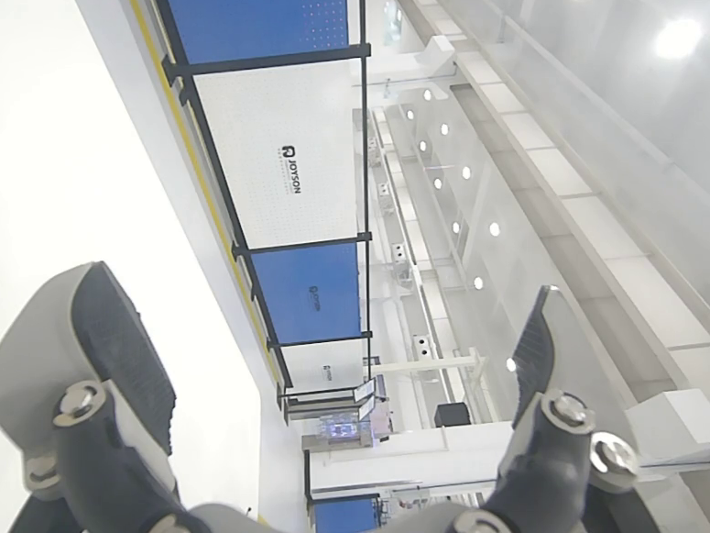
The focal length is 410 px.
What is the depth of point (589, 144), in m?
4.968
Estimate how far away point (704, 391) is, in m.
3.546
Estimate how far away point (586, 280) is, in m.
4.742
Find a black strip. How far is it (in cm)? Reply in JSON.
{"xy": [350, 52], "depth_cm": 222.4}
